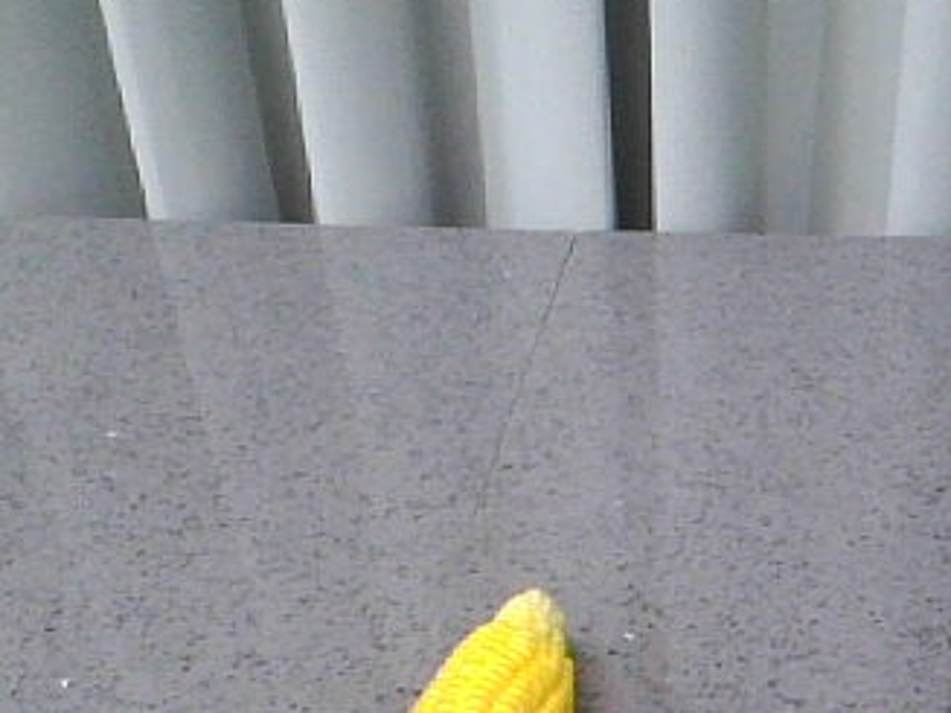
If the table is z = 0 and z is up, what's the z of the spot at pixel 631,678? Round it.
It's 0 cm up.
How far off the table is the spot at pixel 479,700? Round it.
It's 4 cm up.
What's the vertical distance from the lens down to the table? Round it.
It's 30 cm up.
